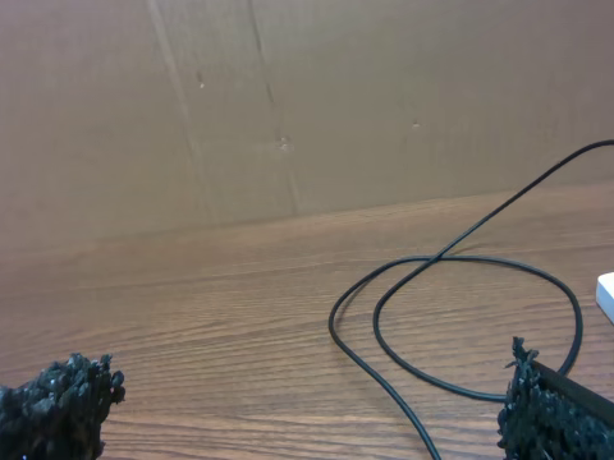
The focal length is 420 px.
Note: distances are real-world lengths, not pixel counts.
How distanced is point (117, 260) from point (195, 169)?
190mm

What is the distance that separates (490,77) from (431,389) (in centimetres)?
40.8

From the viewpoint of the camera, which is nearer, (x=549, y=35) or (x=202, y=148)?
(x=549, y=35)

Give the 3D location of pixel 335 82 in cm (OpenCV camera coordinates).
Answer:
(4.0, -20.2, 56.5)

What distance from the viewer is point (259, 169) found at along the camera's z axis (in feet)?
2.110

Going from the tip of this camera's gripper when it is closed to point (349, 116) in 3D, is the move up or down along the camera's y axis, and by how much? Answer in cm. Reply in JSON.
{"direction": "up", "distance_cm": 19.4}

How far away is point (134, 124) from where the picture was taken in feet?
2.124

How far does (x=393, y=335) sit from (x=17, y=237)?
2.508ft

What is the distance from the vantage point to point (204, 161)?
2.148 ft

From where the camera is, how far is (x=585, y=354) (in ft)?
1.004

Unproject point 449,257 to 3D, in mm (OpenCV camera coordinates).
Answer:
(160, 31, 462)

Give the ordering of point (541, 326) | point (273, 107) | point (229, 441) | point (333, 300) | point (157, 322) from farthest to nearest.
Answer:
1. point (273, 107)
2. point (157, 322)
3. point (333, 300)
4. point (541, 326)
5. point (229, 441)

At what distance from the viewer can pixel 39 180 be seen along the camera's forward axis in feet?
2.385

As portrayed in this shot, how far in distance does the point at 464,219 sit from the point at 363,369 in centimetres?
29.4

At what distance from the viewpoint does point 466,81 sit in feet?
1.754

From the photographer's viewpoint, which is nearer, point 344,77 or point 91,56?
point 344,77

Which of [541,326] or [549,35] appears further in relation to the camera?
[549,35]

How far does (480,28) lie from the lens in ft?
1.657

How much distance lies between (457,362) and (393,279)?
0.439ft

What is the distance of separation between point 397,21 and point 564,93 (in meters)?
0.232

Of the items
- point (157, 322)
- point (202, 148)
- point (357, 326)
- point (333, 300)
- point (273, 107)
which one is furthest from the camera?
point (202, 148)

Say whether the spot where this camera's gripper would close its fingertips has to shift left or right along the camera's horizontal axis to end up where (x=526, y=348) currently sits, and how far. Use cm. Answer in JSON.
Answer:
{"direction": "right", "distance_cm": 17.3}

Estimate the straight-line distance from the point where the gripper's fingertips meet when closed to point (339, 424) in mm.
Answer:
232

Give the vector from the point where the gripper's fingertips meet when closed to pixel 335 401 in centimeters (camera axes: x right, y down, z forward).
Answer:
(2.2, 9.8, 22.5)

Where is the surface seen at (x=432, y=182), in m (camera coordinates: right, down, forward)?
(0.183, -0.070, 0.600)

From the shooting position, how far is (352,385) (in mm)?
330

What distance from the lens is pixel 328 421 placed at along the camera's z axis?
1.002ft
